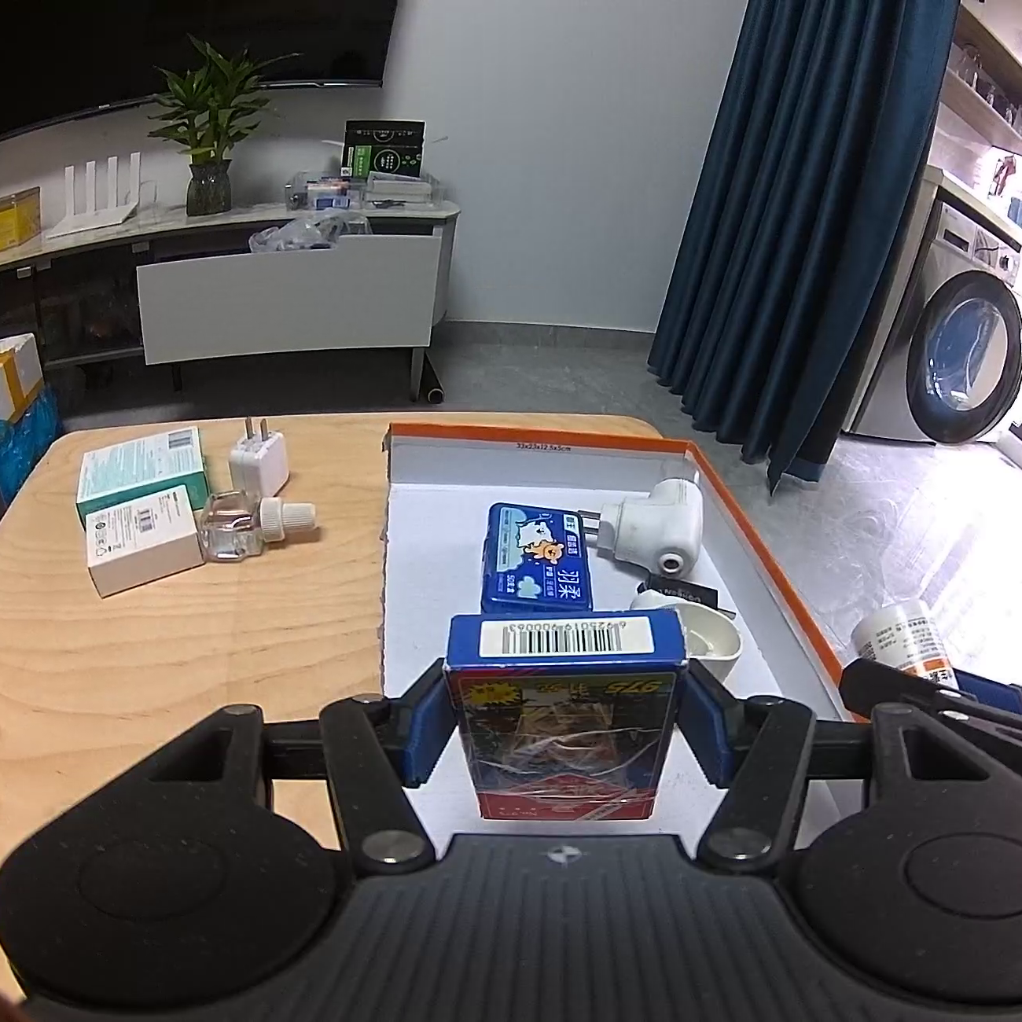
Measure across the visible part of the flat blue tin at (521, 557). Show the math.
Real span ~ 5.9 cm
Edges: (483, 558), (586, 556)
Span in the image = sqrt((586 - 483)**2 + (558 - 556)**2) = 103 px
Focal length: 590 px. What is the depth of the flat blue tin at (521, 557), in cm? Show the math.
Distance = focal length * real span / span in the image = 590 * 5.9 / 103 = 33.8 cm
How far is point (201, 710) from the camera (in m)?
0.240
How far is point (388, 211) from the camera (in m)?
1.032
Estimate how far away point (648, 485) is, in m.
0.451
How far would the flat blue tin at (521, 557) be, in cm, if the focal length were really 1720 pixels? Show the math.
Distance = focal length * real span / span in the image = 1720 * 5.9 / 103 = 98.5 cm
